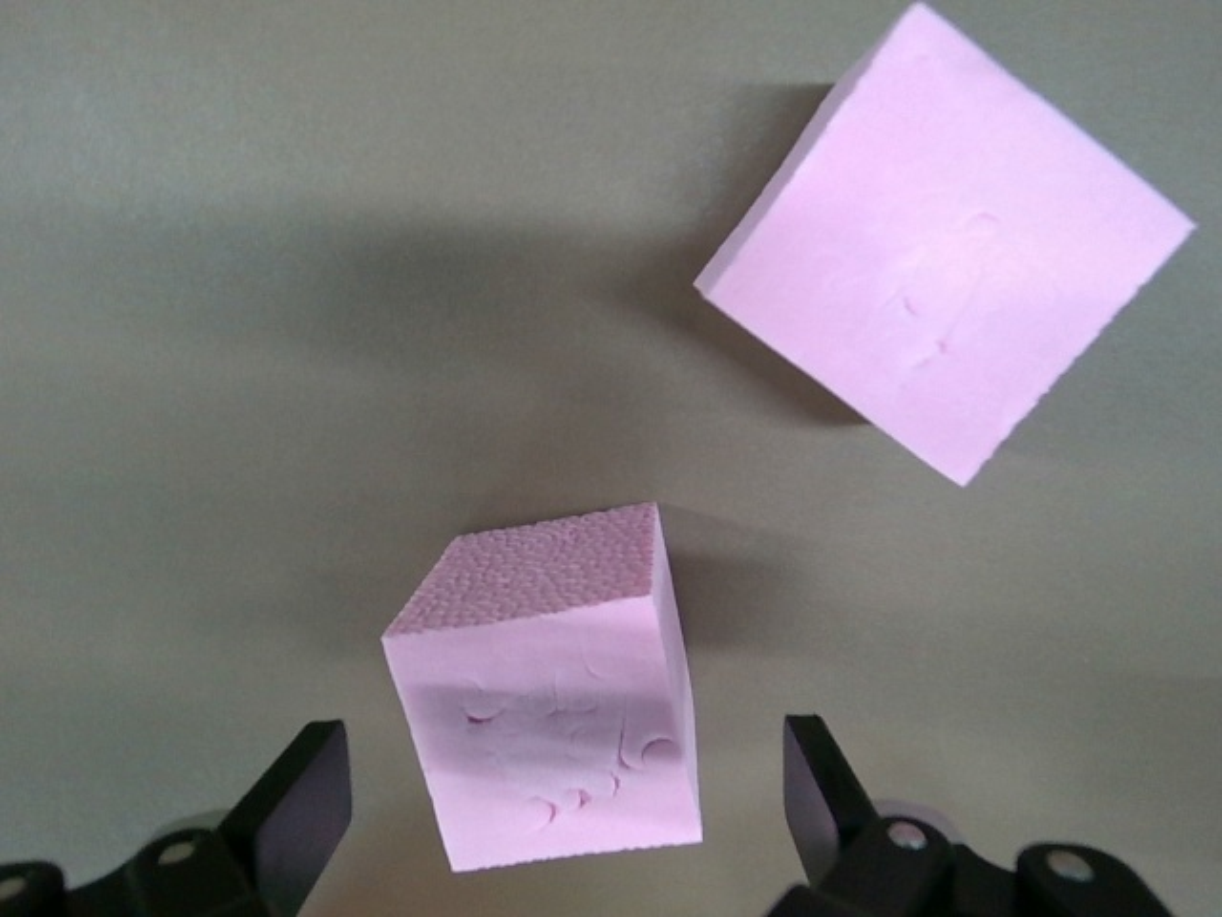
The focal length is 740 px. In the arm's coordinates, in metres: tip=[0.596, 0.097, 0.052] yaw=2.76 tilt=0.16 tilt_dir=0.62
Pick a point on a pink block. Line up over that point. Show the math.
Pink block: pixel (556, 698)
Going straight down, the gripper lands at: (566, 730)
Gap right in the image ≈ -0.002 m
Gap up in the image ≈ 0.010 m
Image right, in the arm's axes = (cos(yaw), sin(yaw)) = (cos(2.76), sin(2.76)) = (-0.928, 0.372)
Image up, in the arm's axes = (-sin(yaw), cos(yaw)) = (-0.372, -0.928)
Move = gap right * image right + gap up * image up = -0.002 * (-0.928, 0.372) + 0.010 * (-0.372, -0.928) = (-0.002, -0.010) m
New position = tip + move = (0.596, 0.097) + (-0.002, -0.010) = (0.594, 0.087) m
Distance to move = sqrt((-0.002)^2 + (-0.010)^2) = 0.010 m
Lined up before the move (within 0.02 m)? 0.010 < 0.02, so yes
